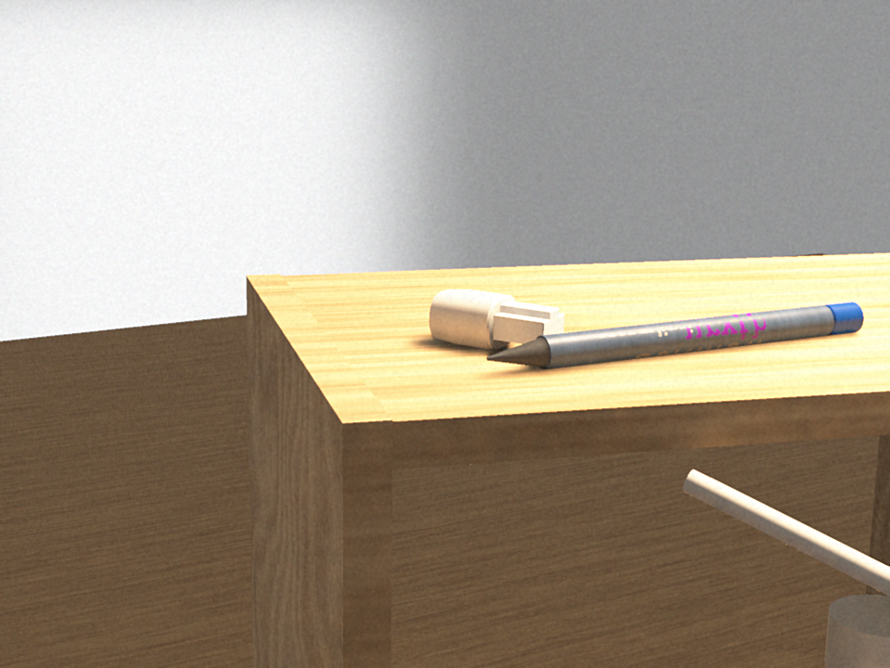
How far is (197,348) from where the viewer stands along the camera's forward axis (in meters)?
4.788

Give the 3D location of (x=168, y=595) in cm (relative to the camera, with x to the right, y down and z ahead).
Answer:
(-53.9, 50.8, 289.6)

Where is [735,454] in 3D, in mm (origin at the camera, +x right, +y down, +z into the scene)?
(743, 307, 3805)

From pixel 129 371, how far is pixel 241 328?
24.79 inches

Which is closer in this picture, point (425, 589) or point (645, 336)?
point (645, 336)

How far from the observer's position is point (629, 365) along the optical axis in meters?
0.382

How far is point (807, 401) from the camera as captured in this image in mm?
356

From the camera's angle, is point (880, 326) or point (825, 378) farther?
point (880, 326)

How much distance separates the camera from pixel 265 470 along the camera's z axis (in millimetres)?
459

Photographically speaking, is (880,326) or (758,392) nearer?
(758,392)

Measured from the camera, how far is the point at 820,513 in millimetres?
3391

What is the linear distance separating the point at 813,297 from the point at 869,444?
3585 millimetres

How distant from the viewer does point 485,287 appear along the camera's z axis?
47.4cm

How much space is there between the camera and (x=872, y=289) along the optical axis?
480 millimetres

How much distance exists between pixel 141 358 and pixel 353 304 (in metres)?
4.307

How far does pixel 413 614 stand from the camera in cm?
282.5

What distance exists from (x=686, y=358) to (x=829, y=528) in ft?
9.994

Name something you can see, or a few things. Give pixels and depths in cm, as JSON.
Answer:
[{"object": "plug", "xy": [489, 319], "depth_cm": 38.8}]
